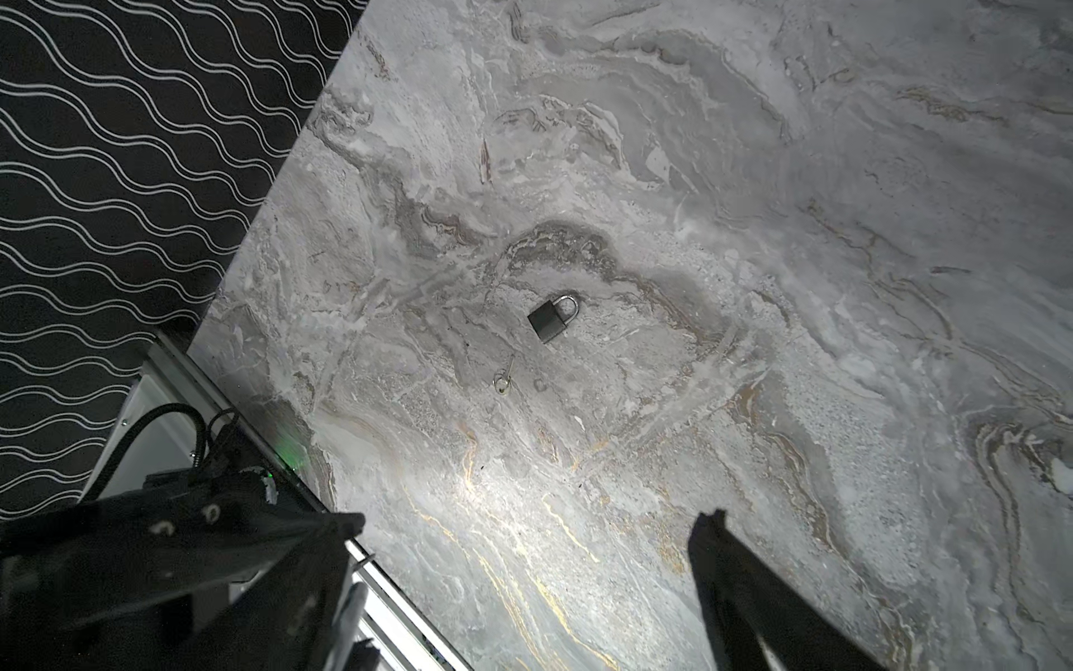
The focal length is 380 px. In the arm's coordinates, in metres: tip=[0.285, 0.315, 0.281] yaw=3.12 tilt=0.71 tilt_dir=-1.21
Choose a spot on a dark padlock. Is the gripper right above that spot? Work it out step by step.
Dark padlock: at (549, 320)
Spot straight below the gripper: (604, 438)
Error right in the image ≈ -0.046 m
Error up in the image ≈ 0.105 m
Image right, in the arm's axes = (cos(yaw), sin(yaw)) = (cos(3.12), sin(3.12)) = (-1.000, 0.022)
Image up, in the arm's axes = (-sin(yaw), cos(yaw)) = (-0.022, -1.000)
Move = error right * image right + error up * image up = -0.046 * (-1.000, 0.022) + 0.105 * (-0.022, -1.000) = (0.044, -0.106) m
New position = tip + move = (0.285, 0.315) + (0.044, -0.106) = (0.329, 0.209) m
Length of the move = sqrt(0.044^2 + (-0.106)^2) = 0.115 m
Lined up (within 0.02 m)? 0.115 >= 0.02, so no
